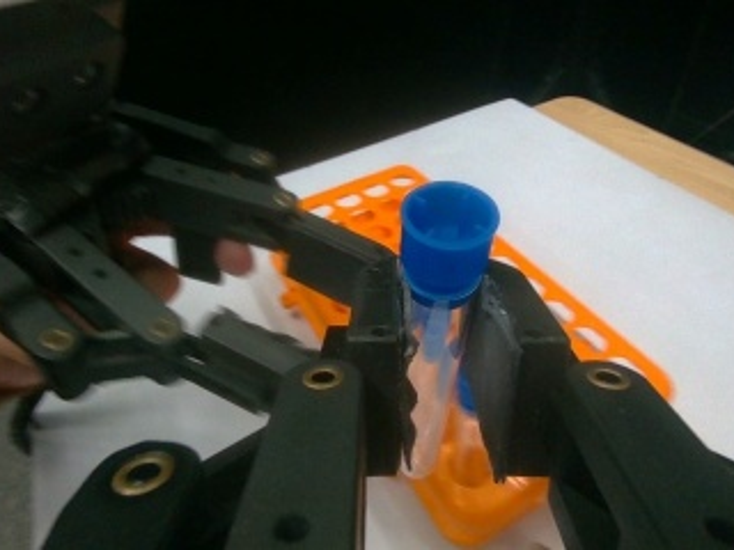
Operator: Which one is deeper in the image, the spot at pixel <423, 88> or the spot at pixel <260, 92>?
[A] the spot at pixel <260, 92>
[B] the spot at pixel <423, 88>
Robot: B
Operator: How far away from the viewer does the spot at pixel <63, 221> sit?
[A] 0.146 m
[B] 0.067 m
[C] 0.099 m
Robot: A
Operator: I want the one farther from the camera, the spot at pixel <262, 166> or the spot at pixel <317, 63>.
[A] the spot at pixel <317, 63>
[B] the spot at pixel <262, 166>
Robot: A
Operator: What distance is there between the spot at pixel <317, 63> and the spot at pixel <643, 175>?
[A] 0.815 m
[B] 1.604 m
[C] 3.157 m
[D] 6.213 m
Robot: A
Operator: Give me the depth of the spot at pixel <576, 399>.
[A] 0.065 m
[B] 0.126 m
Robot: A
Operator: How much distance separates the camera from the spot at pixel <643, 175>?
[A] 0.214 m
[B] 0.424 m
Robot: B
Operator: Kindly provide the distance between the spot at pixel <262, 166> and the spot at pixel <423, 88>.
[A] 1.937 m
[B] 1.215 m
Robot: B
